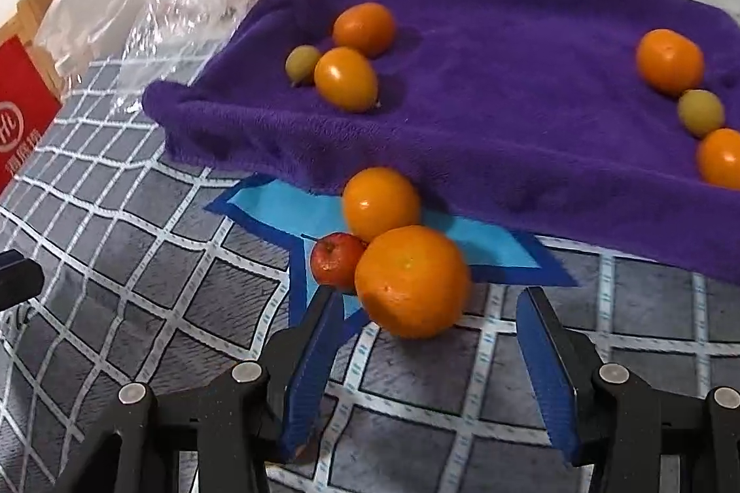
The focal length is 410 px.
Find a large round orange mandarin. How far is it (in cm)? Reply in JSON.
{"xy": [412, 274], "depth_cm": 12.7}
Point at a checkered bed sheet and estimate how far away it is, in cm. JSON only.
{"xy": [430, 484], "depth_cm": 10.3}
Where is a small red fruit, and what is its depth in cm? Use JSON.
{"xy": [335, 256], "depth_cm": 14.3}
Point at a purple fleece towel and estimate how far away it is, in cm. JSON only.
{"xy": [517, 108], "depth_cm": 20.8}
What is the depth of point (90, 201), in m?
0.201
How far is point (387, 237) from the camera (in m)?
0.138
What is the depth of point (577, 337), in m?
0.083
